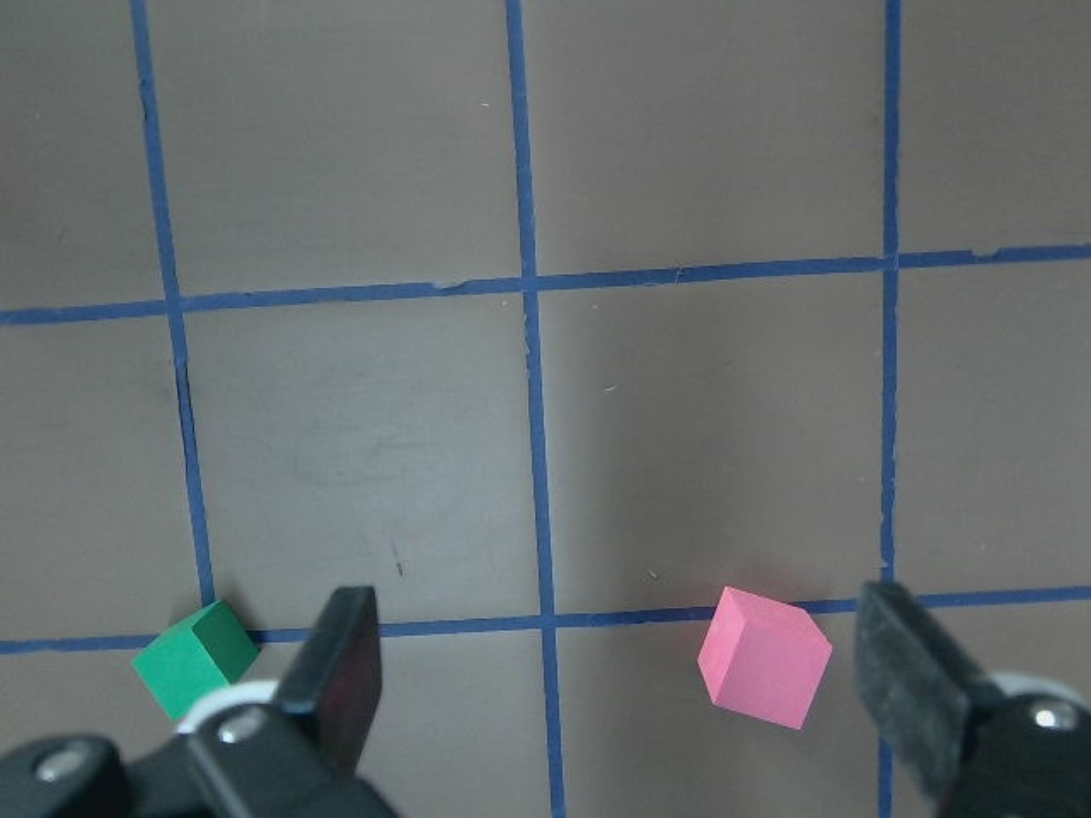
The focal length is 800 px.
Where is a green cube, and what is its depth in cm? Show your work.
Position in the image: (202, 655)
Endpoints: (173, 625), (216, 689)
Apparent size = √((216 - 173)² + (689 - 625)²) = 77 px
Actual size ≈ 5.1 cm
Depth = focal length · actual size / apparent size = 800 · 5.1 / 77 = 53.0 cm
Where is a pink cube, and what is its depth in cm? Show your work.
Position in the image: (762, 656)
Endpoints: (704, 640), (820, 675)
Apparent size = √((820 - 704)² + (675 - 640)²) = 121 px
Actual size ≈ 8.1 cm
Depth = focal length · actual size / apparent size = 800 · 8.1 / 121 = 53.6 cm
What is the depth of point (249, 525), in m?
0.555
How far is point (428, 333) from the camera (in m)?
0.534
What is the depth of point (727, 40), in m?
0.503
